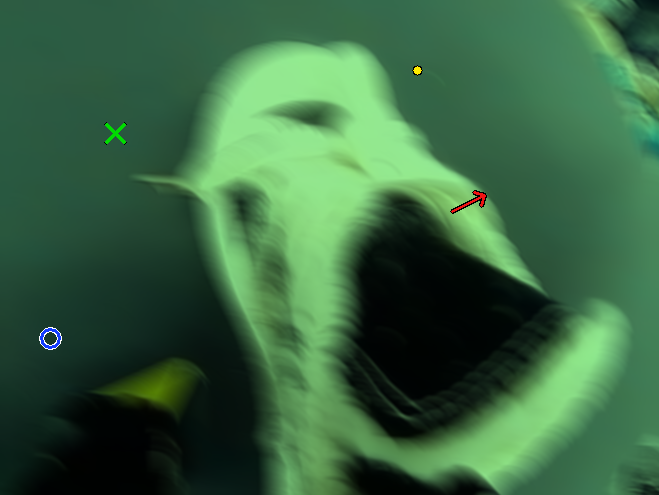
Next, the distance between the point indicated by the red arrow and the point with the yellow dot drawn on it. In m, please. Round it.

0.09 m

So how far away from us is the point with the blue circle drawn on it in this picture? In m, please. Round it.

0.13 m

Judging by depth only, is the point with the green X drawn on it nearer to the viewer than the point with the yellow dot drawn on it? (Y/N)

Y

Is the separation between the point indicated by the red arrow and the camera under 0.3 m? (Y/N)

Y

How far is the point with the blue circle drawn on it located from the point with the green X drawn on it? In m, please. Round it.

0.10 m

